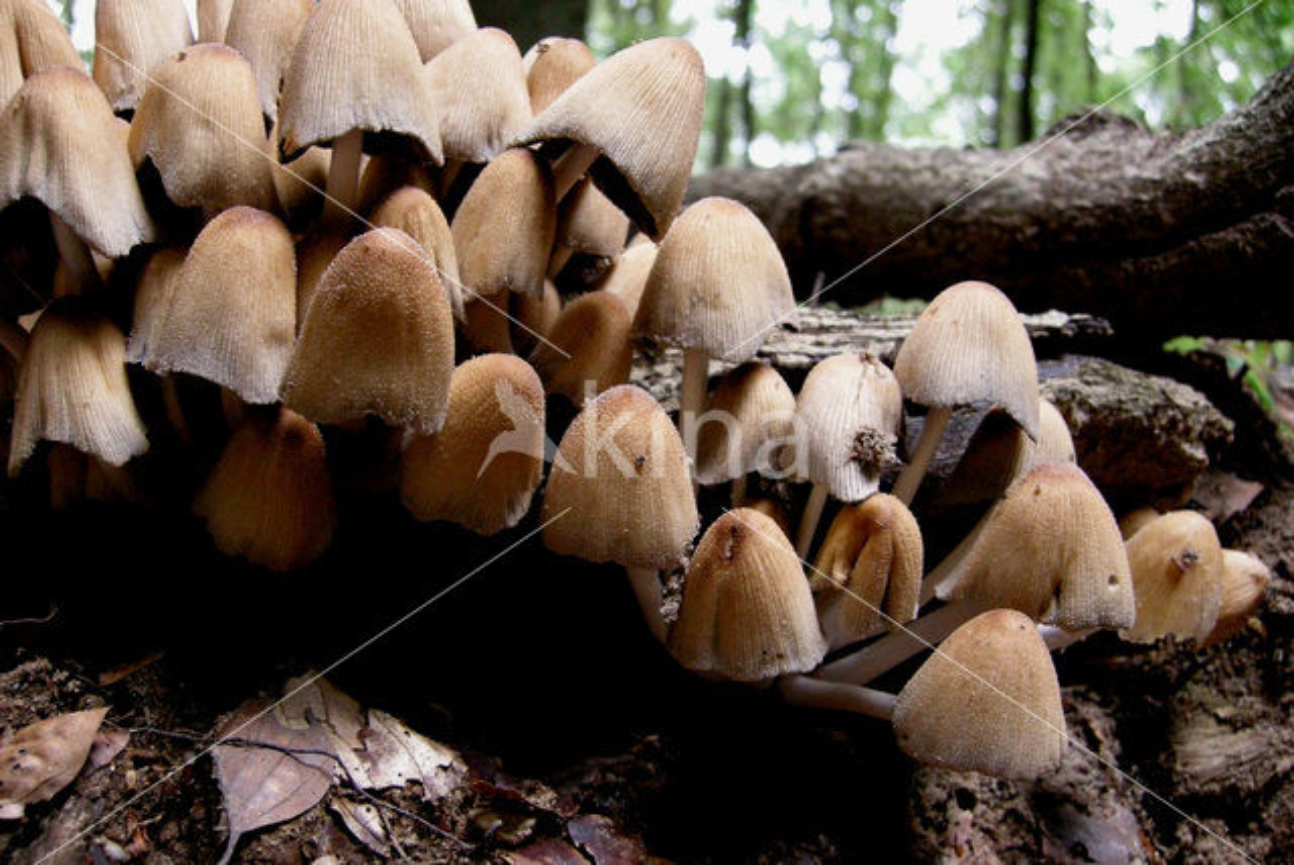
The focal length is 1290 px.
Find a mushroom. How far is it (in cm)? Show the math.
Pixel: (621, 494)
Edge pixels: (607, 391), (656, 637)
Apparent size = √((656 − 607)² + (637 − 391)²) = 251 px
Actual size ≈ 3.8 cm
Distance from the camera = focal length × actual size ÷ apparent size = 1290 × 3.8 ÷ 251 = 19.5 cm
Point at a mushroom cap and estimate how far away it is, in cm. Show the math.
Pixel: (375, 338)
Edge pixels: (358, 419), (397, 231)
Apparent size = √((397 − 358)² + (419 − 231)²) = 192 px
Actual size ≈ 2.8 cm
Distance from the camera = focal length × actual size ÷ apparent size = 1290 × 2.8 ÷ 192 = 18.8 cm
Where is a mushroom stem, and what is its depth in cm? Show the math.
Pixel: (900, 645)
Edge pixels: (817, 678), (983, 605)
Apparent size = √((983 − 817)² + (678 − 605)²) = 181 px
Actual size ≈ 3.2 cm
Distance from the camera = focal length × actual size ÷ apparent size = 1290 × 3.2 ÷ 181 = 22.8 cm
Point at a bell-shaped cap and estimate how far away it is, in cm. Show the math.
Pixel: (1048, 554)
Edge pixels: (967, 538), (1131, 574)
Apparent size = √((1131 − 967)² + (574 − 538)²) = 168 px
Actual size ≈ 2.7 cm
Distance from the camera = focal length × actual size ÷ apparent size = 1290 × 2.7 ÷ 168 = 20.7 cm
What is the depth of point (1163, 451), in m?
0.274
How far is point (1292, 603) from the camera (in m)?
0.277
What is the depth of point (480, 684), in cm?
23.8
